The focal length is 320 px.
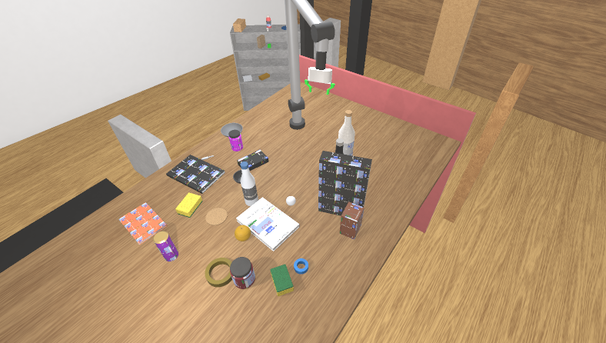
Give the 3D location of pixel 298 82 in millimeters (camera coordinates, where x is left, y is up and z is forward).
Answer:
(22, 455, 1629)

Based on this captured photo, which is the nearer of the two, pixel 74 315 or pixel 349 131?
pixel 74 315

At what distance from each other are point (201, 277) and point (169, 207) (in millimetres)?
399

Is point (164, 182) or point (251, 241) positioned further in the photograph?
point (164, 182)

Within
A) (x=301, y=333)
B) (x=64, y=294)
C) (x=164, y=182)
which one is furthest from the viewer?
(x=164, y=182)

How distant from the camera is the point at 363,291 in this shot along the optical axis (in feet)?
3.746

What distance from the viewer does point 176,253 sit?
4.071ft

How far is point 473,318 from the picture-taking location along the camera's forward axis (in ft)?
6.164

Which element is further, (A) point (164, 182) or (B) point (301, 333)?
(A) point (164, 182)

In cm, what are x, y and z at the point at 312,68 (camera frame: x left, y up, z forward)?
(-4.0, 43.5, 133.5)

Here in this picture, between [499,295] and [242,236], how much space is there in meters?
1.692

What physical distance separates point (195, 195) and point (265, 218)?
342mm

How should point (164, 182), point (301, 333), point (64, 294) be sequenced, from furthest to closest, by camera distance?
1. point (164, 182)
2. point (64, 294)
3. point (301, 333)

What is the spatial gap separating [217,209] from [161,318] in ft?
1.541

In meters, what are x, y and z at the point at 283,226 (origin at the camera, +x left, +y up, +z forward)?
(0.081, -0.226, 1.321)

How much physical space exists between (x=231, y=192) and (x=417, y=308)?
1.329 meters

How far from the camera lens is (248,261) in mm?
1128

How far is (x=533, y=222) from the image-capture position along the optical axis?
2.342 meters

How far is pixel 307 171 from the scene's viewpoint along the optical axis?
157.4cm

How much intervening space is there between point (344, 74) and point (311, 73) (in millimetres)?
671

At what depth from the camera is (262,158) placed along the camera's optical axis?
1606 mm

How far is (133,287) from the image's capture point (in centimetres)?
117.4

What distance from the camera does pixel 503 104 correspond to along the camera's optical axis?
1658mm
